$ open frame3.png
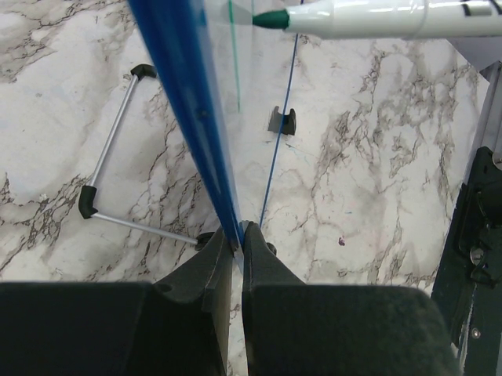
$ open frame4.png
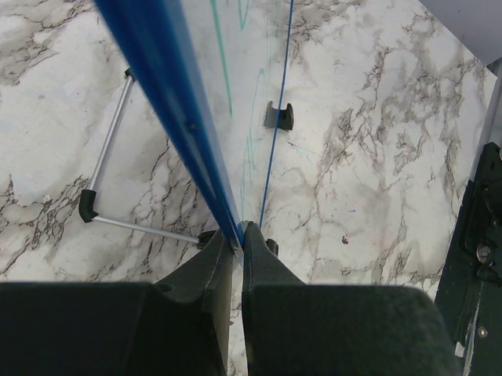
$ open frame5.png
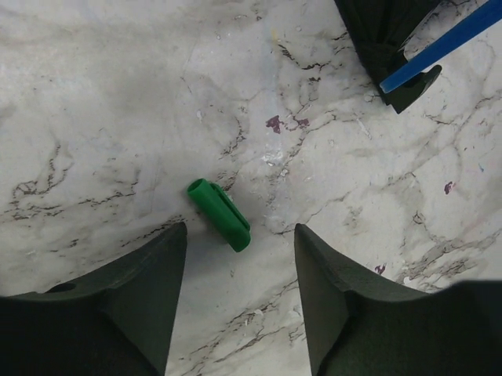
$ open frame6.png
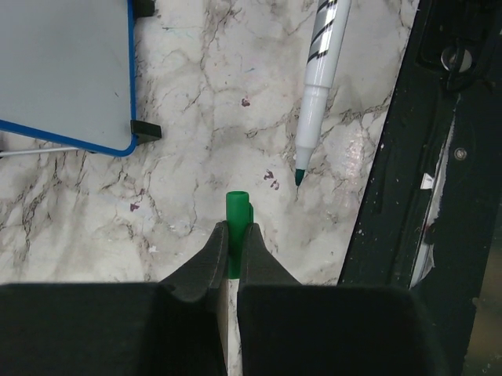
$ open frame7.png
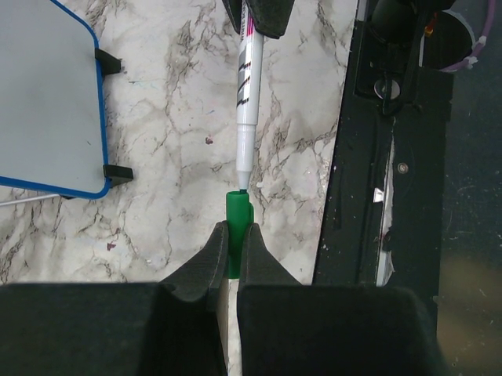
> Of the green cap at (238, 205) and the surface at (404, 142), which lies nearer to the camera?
the green cap at (238, 205)
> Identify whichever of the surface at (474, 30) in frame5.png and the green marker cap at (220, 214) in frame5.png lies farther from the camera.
the green marker cap at (220, 214) in frame5.png
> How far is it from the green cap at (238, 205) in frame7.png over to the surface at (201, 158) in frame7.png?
21.0 centimeters
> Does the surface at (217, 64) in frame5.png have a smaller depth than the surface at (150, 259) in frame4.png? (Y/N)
Y
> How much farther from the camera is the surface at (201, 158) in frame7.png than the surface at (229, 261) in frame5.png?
17.2 centimeters
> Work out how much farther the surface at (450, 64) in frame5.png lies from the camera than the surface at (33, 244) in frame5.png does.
6.4 centimeters
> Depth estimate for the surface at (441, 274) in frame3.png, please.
38.3 centimeters
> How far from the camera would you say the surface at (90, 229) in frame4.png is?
24.7 centimeters
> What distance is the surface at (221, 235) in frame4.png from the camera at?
12.2 centimeters
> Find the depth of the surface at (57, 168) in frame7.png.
26.2 centimeters
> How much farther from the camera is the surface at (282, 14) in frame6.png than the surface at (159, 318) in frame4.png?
28.4 centimeters
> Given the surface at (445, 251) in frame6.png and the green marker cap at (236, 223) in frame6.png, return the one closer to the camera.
the green marker cap at (236, 223) in frame6.png
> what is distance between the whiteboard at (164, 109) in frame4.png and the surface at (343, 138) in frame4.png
34.5 centimeters
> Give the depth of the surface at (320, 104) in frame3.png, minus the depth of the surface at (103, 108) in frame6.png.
11.7 centimeters
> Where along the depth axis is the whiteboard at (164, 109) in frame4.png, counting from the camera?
5.2 centimeters
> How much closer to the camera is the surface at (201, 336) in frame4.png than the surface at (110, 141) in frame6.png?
20.7 centimeters
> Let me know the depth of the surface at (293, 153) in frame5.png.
16.5 centimeters
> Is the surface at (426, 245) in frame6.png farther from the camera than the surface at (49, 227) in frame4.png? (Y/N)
Y
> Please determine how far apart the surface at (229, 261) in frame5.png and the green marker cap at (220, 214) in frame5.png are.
3.6 centimeters
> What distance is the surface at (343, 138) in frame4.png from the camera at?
37.0 centimeters
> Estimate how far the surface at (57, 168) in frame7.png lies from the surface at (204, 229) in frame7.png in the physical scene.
14.3 centimeters
